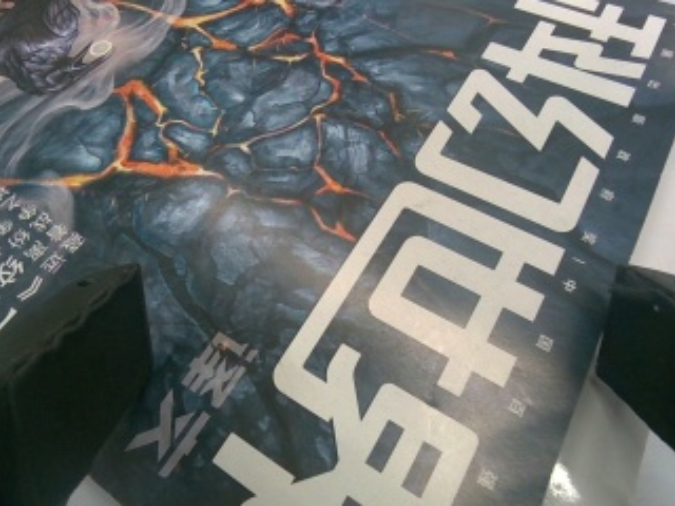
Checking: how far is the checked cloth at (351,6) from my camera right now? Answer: I don't see any checked cloth in this image.
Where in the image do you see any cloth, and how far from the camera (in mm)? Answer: No cloth in view, so I can't say.
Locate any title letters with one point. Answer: (393,317)
